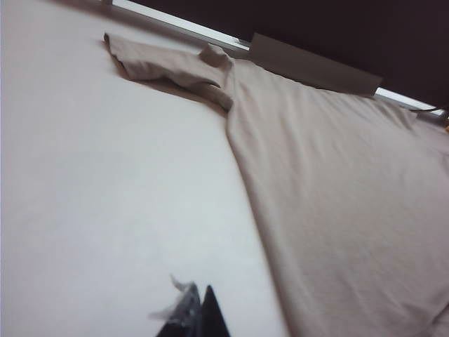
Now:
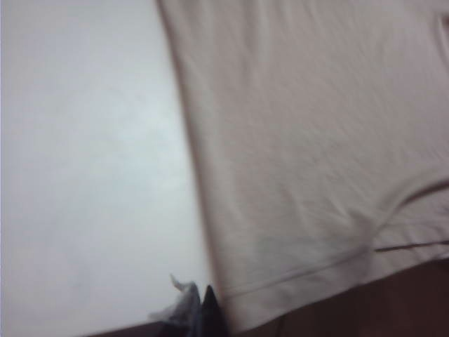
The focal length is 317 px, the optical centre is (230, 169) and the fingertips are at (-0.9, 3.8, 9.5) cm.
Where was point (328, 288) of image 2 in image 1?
out of view
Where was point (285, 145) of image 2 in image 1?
[336, 243]
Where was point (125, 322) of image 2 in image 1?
out of view
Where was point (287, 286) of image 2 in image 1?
out of view
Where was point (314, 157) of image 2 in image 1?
[362, 256]
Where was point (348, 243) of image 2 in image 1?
[408, 331]
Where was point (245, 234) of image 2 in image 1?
[314, 309]
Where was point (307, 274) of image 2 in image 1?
out of view
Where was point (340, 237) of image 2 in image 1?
[399, 325]
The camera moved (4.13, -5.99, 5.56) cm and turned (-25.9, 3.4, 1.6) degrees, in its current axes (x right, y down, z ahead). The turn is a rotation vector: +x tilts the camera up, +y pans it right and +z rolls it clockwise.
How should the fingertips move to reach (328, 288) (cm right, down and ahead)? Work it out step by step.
Same point in image 1: out of view, so can't triangulate
Depth by eye ~ 23.1 cm
Right of the camera = (x - centre x) * depth / focal length = (328 - 230) * 23.1 / 317 = 7.1 cm
Down from the camera = (y - centre y) * depth / focal length = (288 - 169) * 23.1 / 317 = 8.7 cm
From the fingertips = (right, down, depth) - fingertips = (7.1, 8.7, 23.1) - (-0.9, 3.8, 9.5) = (8.0, 4.9, 13.6) cm
Would closing now pinch that exact spot? no
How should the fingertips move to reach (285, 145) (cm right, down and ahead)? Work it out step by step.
Same point in image 1: (336, 243)
Lens distortion: small
With the camera's turn undone = (336, 243) rotated by (25.9, -3.4, -1.6) degrees = (315, 94)
Shift in y = 94 - 145 = -51 px
Pixels from centre = 94 - 169 = -75 px
Depth = (focal length * move down - pixels from centre * move ahead) / shift = (317 * (-5.99) - (-75) * 5.56) / (-51) = (-1898.83 - (-417)) / (-51) = -1481.83 / (-51) = 29.1 cm
Right of the camera = (x - centre x) * depth / focal length = (285 - 230) * 29.1 / 317 = 5.0 cm
Down from the camera = (y - centre y) * depth / focal length = (145 - 169) * 29.1 / 317 = -2.2 cm
From the fingertips = (right, down, depth) - fingertips = (5.0, -2.2, 29.1) - (-0.9, 3.8, 9.5) = (5.9, -6.0, 19.6) cm
Would closing now pinch that exact spot? no
